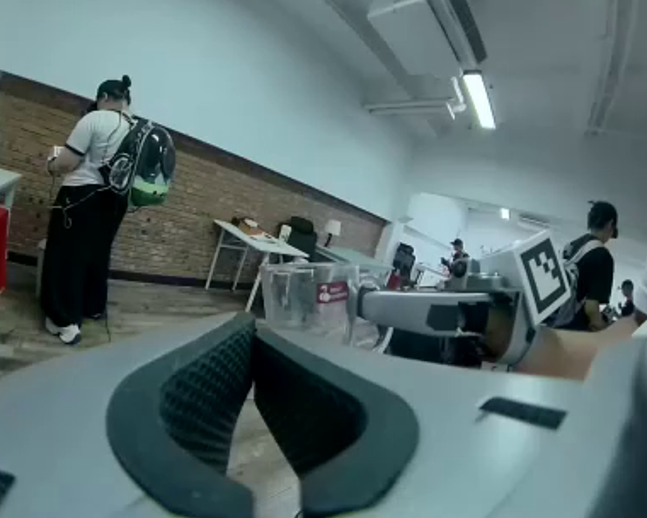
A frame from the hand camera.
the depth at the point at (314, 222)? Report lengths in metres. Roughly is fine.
Depth: 3.31 m.
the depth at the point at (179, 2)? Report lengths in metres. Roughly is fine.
Depth: 1.17 m.
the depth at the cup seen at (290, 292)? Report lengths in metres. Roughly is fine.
Depth: 0.21 m.
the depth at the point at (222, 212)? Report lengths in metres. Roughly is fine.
Depth: 2.30 m.
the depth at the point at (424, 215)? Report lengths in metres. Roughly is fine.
Depth: 4.65 m.
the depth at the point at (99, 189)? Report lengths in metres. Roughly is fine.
Depth: 0.88 m.
